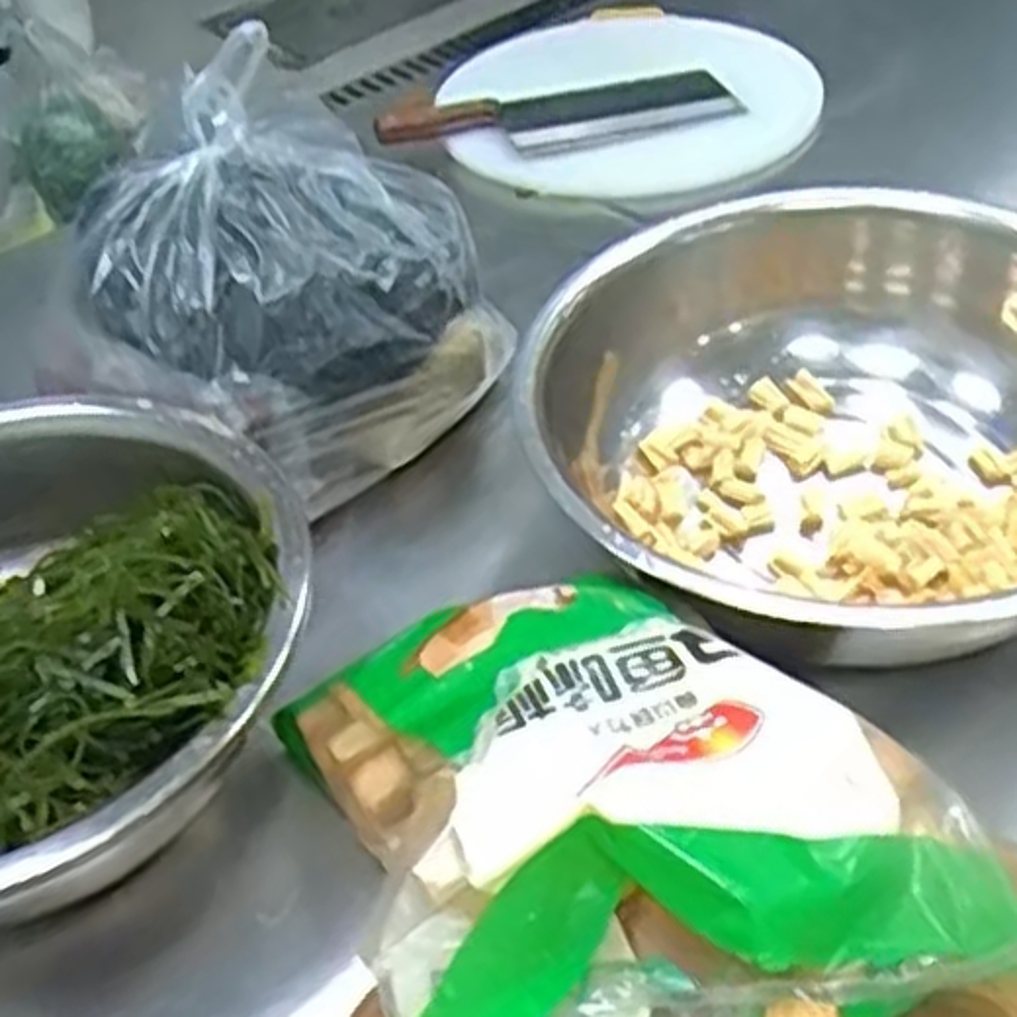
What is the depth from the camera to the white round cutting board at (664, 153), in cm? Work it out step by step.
Edge pixels: (433, 102), (822, 75)
Actual size across the view ≈ 37.3 cm
Size in pixels = √((822 - 433)² + (102 - 75)²) = 390 px
Focal length ≈ 1240 px
Distance from the camera = focal length × actual size / size in pixels = 1240 × 37.3 / 390 = 118.6 cm
